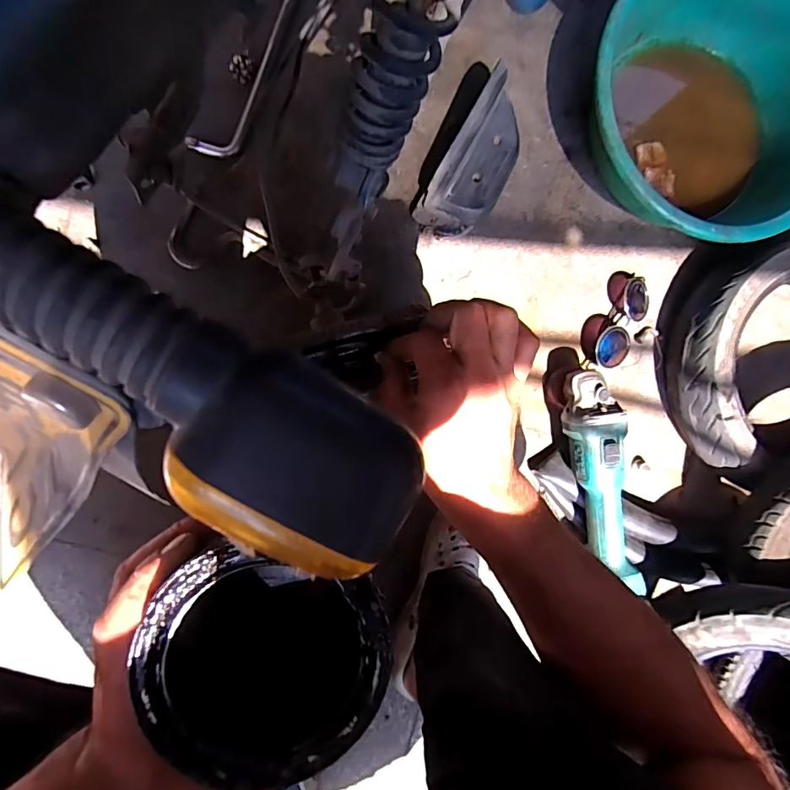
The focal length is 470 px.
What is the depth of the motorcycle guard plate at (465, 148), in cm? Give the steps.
Endpoints: (501, 61), (423, 229)
Physical size ≈ 23.7 cm
Apparent size = √((501 − 423)² + (229 − 61)²) = 185 px
Distance = focal length × physical size / apparent size = 470 × 23.7 / 185 = 60.2 cm
